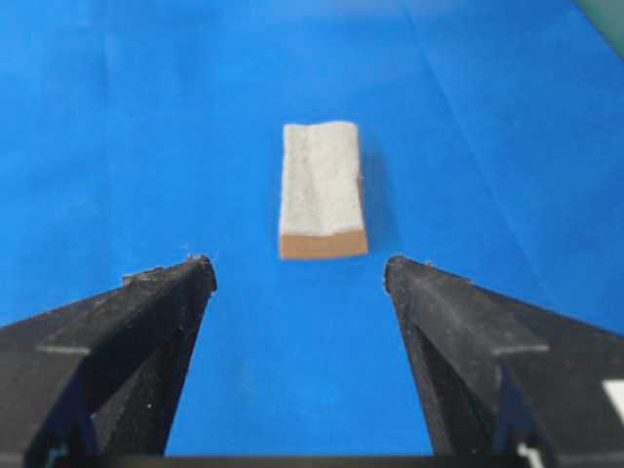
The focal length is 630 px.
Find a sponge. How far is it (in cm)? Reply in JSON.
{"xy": [322, 218], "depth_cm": 41.2}
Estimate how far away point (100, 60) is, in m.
0.589
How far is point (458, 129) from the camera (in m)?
0.492
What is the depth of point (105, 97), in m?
0.553
